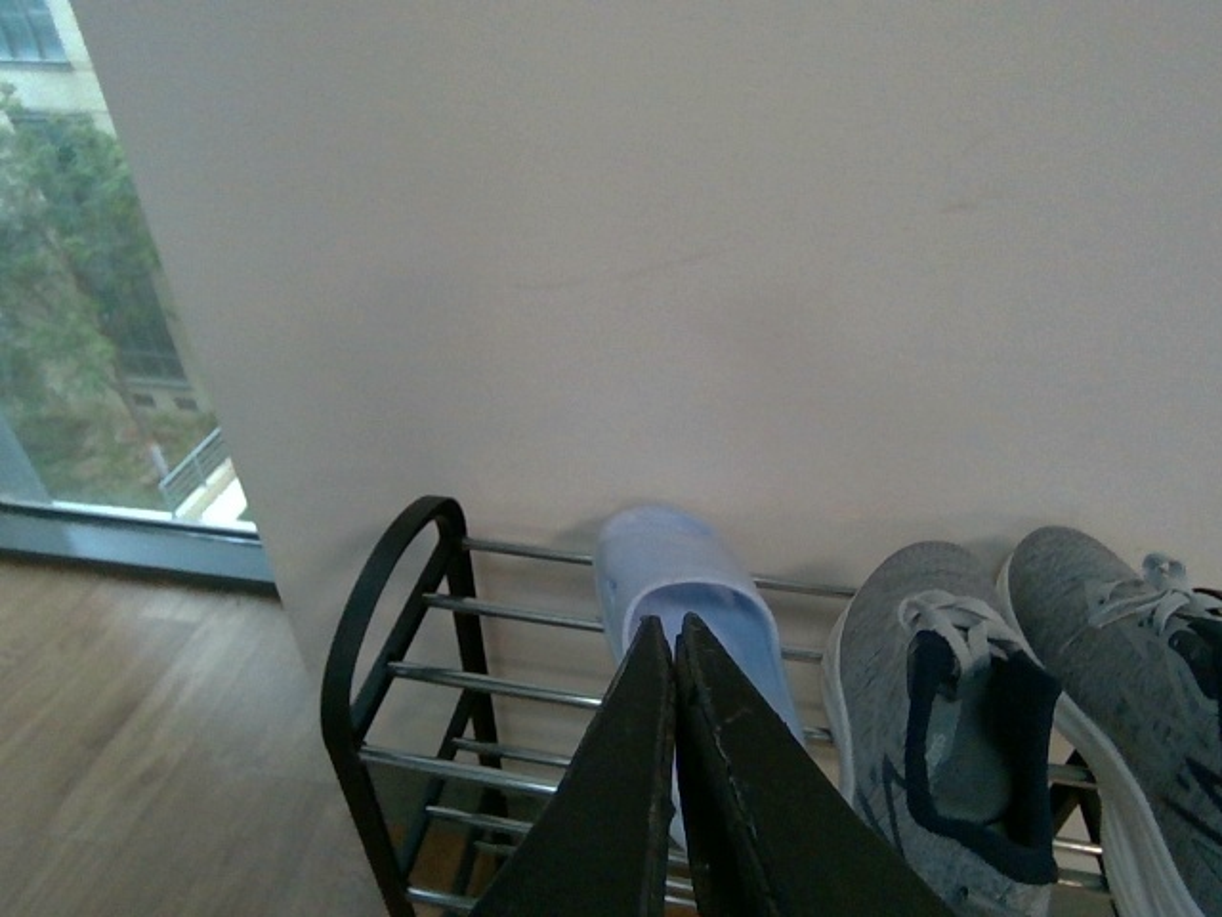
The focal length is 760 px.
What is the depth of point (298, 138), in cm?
44.1
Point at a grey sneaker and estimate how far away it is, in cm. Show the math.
Position in the image: (940, 707)
Opposite edges: (833, 728), (1049, 728)
Size in the image = 1049 - 833 = 216 px
Actual size ≈ 9.8 cm
Distance from the camera = focal length * actual size / size in the image = 760 * 9.8 / 216 = 34.5 cm
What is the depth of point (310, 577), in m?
0.65
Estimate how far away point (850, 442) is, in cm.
50.1
